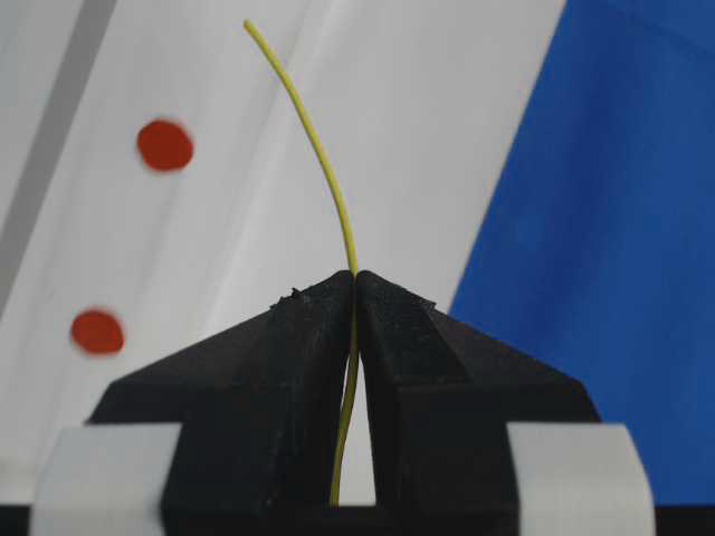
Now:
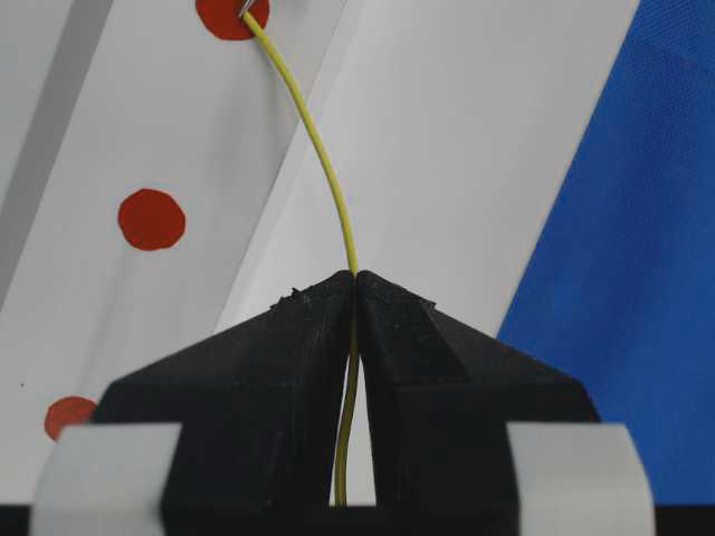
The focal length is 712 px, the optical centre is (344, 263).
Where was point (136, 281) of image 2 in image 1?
[152, 202]
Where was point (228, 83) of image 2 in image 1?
[228, 26]
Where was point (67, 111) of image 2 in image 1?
[90, 53]
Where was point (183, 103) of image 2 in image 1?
[190, 44]
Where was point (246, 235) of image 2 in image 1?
[247, 159]
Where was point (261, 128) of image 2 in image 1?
[258, 66]
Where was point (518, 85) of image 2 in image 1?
[480, 31]
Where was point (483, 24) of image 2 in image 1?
out of view
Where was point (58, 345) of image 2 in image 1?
[84, 260]
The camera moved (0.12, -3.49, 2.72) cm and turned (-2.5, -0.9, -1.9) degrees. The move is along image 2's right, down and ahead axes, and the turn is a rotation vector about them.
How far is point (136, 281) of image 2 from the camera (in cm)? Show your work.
In image 1: (152, 202)
Lens distortion: small
Without the rotation = (152, 202) rotated by (2.5, 0.9, 1.9) degrees = (166, 165)
Parallax in y = 165 − 281 = -116 px
Pixels from centre = 165 − 263 = -98 px
Depth = (focal length × move down − pixels from centre × move ahead) / parallax = (712 × (-3.49) − (-98) × 2.72) / (-116) = (-2484.88 − (-266.56)) / (-116) = -2218.32 / (-116) = 19.1 cm
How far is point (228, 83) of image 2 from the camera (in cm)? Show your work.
In image 1: (228, 26)
Lens distortion: small
Without the rotation = (228, 26) rotated by (2.5, 0.9, 1.9) degrees = (246, -12)
Parallax in y = -12 − 83 = -95 px
Pixels from centre = -12 − 263 = -275 px
Depth = (focal length × move down − pixels from centre × move ahead) / parallax = (712 × (-3.49) − (-275) × 2.72) / (-95) = (-2484.88 − (-748)) / (-95) = -1736.88 / (-95) = 18.3 cm
